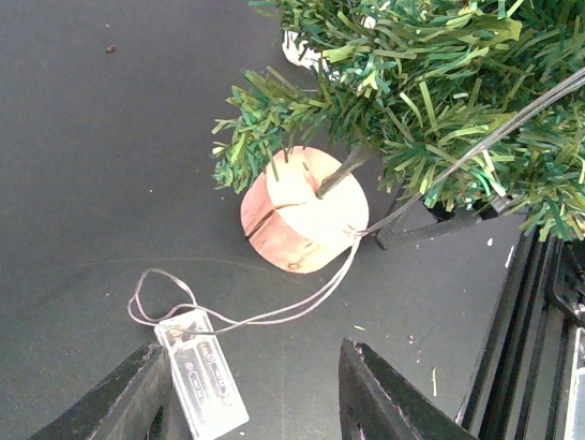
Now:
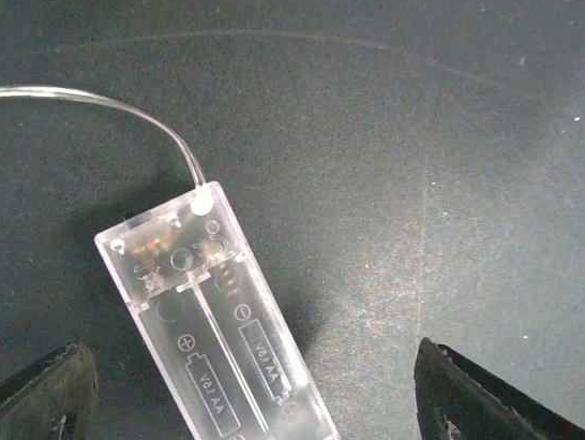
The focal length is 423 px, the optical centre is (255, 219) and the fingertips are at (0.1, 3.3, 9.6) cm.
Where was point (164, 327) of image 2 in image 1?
[181, 359]
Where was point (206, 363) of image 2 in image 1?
[196, 375]
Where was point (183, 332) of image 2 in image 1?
[189, 362]
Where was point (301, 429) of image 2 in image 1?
[233, 409]
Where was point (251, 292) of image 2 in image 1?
[215, 350]
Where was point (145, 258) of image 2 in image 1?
[176, 333]
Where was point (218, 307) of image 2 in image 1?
[202, 354]
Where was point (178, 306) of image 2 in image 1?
[187, 352]
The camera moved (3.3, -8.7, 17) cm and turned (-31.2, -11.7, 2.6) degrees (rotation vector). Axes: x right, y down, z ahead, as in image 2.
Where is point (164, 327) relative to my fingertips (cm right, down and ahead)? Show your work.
Match in image 1: (181, 359)
Lens distortion: small
Without the rotation = (181, 359) rotated by (31.2, 11.7, -2.6) degrees = (272, 122)
Shift in y = 122 - 327 = -205 px
Pixels from centre = 122 - 219 = -97 px
Depth = (focal length * move down - pixels from centre * move ahead) / shift = (423 * (-8.7) - (-97) * 17) / (-205) = (-3680.1 - (-1649)) / (-205) = -2031.1 / (-205) = 9.9 cm
Right of the camera = (x - centre x) * depth / focal length = (164 - 255) * 9.9 / 423 = -2.1 cm
Down from the camera = (y - centre y) * depth / focal length = (327 - 219) * 9.9 / 423 = 2.5 cm
Offset = (right, down, depth) - fingertips = (-2.1, 2.5, 9.9) - (0.1, 3.3, 9.6) = (-2.2, -0.8, 0.3) cm
Between the fingers? maybe
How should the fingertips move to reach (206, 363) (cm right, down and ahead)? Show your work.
Match in image 1: (196, 375)
Lens distortion: small
Without the rotation = (196, 375) rotated by (31.2, 11.7, -2.6) degrees = (287, 137)
Shift in y = 137 - 363 = -226 px
Pixels from centre = 137 - 219 = -82 px
Depth = (focal length * move down - pixels from centre * move ahead) / shift = (423 * (-8.7) - (-82) * 17) / (-226) = (-3680.1 - (-1394)) / (-226) = -2286.1 / (-226) = 10.1 cm
Right of the camera = (x - centre x) * depth / focal length = (206 - 255) * 10.1 / 423 = -1.2 cm
Down from the camera = (y - centre y) * depth / focal length = (363 - 219) * 10.1 / 423 = 3.4 cm
Offset = (right, down, depth) - fingertips = (-1.2, 3.4, 10.1) - (0.1, 3.3, 9.6) = (-1.3, 0.1, 0.5) cm
Between the fingers? yes
